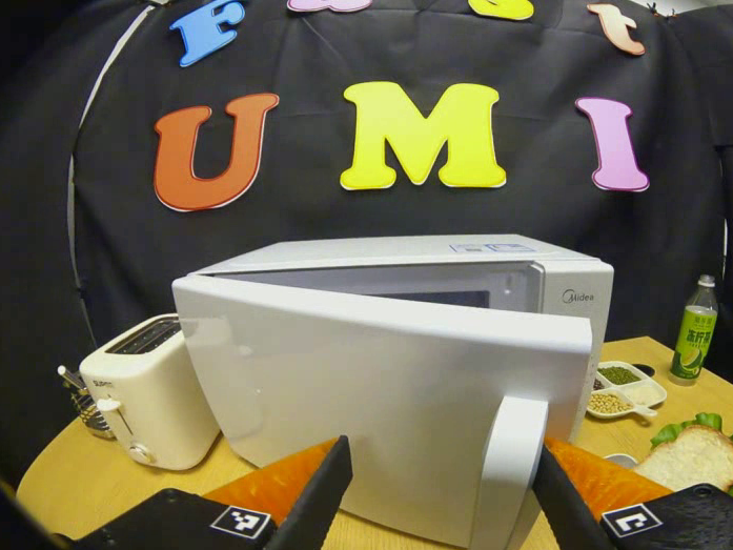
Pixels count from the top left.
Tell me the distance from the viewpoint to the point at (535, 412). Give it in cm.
I'd say 11.1 centimetres.
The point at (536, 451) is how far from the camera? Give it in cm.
I'd estimate 9.6 centimetres.
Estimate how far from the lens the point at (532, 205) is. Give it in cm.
The point at (532, 205) sits about 63.6 centimetres away.
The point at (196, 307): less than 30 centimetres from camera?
Yes
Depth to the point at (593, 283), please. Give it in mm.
Estimated at 232 millimetres.
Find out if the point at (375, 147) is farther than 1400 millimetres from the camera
No
